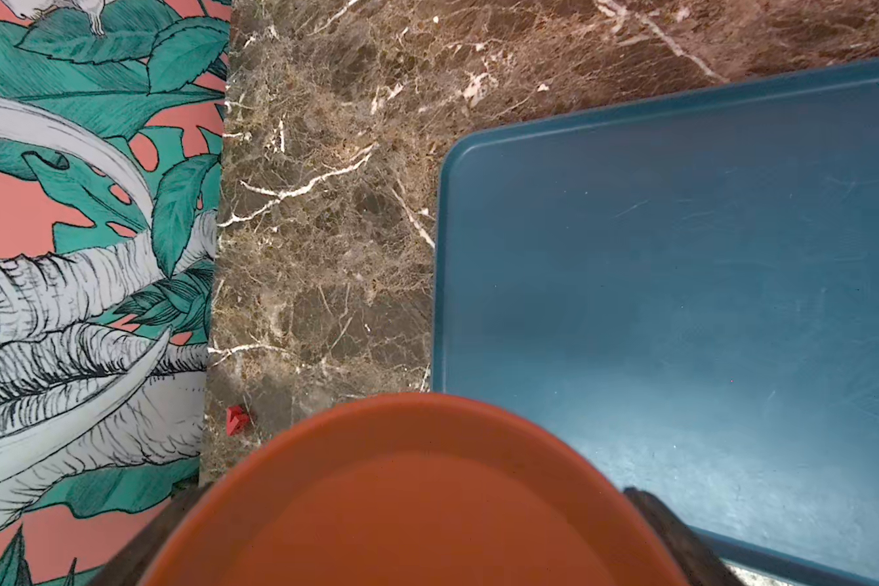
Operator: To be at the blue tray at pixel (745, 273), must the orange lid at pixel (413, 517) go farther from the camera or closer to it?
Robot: farther
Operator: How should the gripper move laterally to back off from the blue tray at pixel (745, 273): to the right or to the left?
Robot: left
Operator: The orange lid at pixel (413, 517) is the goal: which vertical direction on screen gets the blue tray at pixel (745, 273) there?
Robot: down
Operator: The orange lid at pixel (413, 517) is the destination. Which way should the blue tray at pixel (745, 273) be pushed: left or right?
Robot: left
